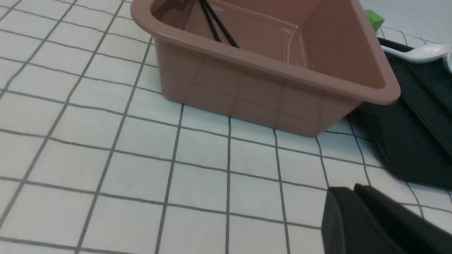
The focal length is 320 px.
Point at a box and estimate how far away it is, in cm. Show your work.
Location: (247, 95)
Edges: (158, 68), (391, 68)
Span in the image = 391 - 158 = 233 px
Physical span: about 20.4 cm
Depth = focal length * physical span / span in the image = 320 * 20.4 / 233 = 28.0 cm
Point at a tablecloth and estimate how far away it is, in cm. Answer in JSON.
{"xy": [106, 158], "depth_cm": 24.2}
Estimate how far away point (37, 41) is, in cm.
30.8
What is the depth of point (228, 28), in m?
0.428
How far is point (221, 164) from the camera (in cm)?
27.0
